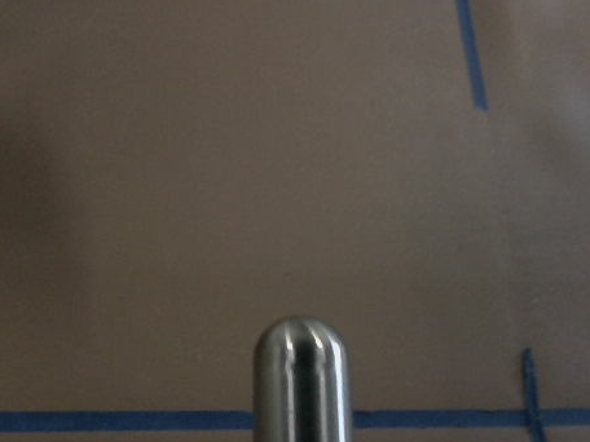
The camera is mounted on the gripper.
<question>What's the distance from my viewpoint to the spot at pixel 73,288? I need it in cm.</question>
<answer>31.5 centimeters.</answer>
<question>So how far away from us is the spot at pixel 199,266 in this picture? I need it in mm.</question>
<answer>336 millimeters.</answer>
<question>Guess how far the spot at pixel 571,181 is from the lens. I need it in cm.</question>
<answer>41.6 centimeters.</answer>
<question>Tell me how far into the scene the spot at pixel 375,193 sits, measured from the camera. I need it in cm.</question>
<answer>37.8 centimeters.</answer>
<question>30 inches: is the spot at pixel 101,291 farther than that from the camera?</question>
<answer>No.</answer>
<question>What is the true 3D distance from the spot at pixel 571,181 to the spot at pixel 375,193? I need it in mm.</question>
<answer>141 millimeters.</answer>
